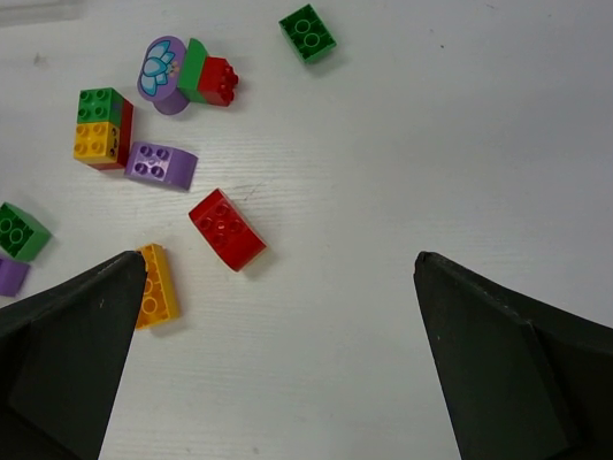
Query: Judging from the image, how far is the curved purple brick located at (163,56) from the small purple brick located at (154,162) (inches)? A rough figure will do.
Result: The distance is about 4 in.
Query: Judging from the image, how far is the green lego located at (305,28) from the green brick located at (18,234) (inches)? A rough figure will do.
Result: The distance is about 12 in.
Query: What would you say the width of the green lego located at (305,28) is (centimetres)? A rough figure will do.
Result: roughly 3 cm
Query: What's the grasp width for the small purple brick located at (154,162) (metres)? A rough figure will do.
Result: roughly 0.03 m
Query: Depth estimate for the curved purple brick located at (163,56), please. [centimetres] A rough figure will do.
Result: 40 cm or so.
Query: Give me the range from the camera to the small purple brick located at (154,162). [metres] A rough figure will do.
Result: About 0.39 m from the camera.
